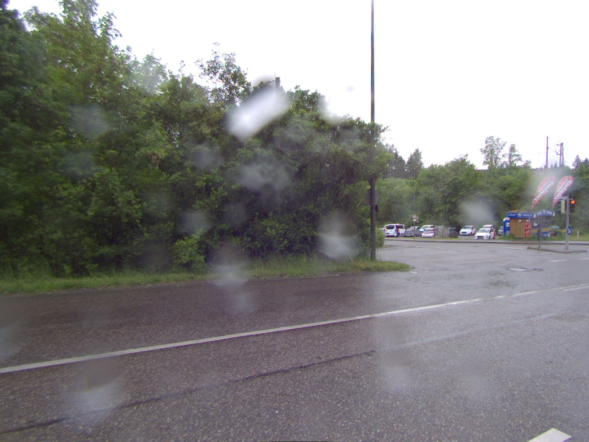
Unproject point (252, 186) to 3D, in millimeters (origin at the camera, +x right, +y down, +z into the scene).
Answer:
(-1526, -1183, 13175)

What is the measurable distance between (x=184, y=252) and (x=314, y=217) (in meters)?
5.80

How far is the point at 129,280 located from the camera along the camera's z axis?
8.12m

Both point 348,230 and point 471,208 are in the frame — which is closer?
point 348,230

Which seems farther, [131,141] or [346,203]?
[346,203]

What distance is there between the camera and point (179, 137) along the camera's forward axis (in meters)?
10.7

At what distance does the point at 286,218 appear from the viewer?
1212 cm

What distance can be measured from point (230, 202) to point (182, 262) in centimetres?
243

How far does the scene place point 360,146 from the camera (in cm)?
1223

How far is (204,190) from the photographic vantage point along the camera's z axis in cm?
1166

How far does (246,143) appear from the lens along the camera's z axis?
10.1m

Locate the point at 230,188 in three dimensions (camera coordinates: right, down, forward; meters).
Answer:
(-2.01, -0.98, 11.45)

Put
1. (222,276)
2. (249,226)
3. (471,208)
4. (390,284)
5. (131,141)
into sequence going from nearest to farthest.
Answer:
(390,284) → (222,276) → (131,141) → (249,226) → (471,208)

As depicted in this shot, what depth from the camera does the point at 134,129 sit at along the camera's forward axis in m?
10.3

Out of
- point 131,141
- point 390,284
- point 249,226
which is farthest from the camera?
point 249,226

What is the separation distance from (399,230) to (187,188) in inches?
1897

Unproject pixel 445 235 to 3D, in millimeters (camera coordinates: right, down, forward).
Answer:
(17534, 1655, 41800)

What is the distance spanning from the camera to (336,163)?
1316 cm

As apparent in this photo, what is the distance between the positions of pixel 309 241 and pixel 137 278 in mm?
5819

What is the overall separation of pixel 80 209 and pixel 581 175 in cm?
6622

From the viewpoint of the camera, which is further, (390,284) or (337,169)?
(337,169)

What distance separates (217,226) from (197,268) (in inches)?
57.9

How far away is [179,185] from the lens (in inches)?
458
